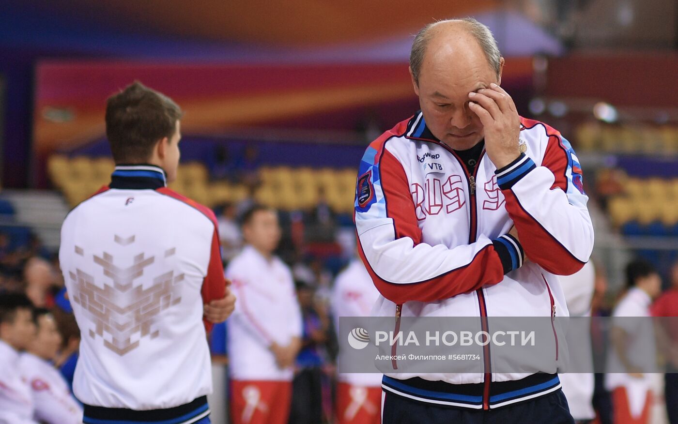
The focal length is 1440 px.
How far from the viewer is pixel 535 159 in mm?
3785

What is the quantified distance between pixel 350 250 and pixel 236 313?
986cm

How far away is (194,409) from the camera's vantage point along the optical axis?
15.9ft

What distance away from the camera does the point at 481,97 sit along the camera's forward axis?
11.4ft

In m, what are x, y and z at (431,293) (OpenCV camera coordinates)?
(0.23, 0.20, 3.57)

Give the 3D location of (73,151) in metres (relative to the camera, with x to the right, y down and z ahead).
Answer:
(-5.51, -1.26, 29.78)

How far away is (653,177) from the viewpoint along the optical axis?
31.0m

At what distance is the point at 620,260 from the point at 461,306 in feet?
58.9

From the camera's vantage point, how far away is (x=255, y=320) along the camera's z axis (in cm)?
1149

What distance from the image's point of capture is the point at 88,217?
15.9 ft

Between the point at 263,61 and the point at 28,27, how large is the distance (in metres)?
6.25

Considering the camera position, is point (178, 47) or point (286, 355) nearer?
point (286, 355)

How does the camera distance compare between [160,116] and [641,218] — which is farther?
[641,218]

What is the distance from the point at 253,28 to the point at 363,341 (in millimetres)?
29924

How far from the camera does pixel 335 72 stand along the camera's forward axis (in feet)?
116

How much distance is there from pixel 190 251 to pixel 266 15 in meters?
29.2

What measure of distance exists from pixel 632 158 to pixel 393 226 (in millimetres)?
28268

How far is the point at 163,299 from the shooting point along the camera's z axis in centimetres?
473

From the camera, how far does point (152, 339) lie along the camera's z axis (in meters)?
4.71

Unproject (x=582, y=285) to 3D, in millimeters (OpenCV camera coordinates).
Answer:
(1421, 428, 8367)

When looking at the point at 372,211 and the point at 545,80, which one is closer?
the point at 372,211

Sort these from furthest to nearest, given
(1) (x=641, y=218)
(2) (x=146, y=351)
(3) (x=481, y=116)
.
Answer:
1. (1) (x=641, y=218)
2. (2) (x=146, y=351)
3. (3) (x=481, y=116)

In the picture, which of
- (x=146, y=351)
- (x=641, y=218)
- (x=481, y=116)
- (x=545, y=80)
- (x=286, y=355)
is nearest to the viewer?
(x=481, y=116)
